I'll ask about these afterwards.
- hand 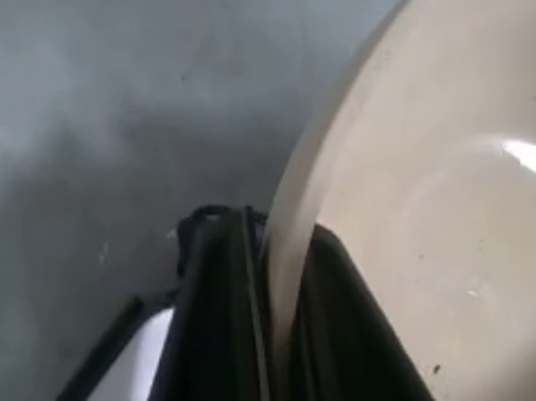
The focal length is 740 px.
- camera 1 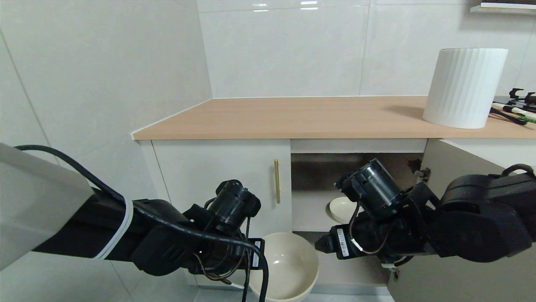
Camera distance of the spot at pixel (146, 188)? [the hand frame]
Approximately 67.5 centimetres.

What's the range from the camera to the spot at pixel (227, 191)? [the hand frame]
Estimated at 69.8 centimetres.

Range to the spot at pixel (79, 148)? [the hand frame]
It's roughly 65.9 centimetres from the lens.

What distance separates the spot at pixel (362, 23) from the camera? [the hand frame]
It's roughly 73.1 centimetres from the lens.

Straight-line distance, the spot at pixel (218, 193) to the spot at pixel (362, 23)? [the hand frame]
That's roughly 21.4 centimetres.

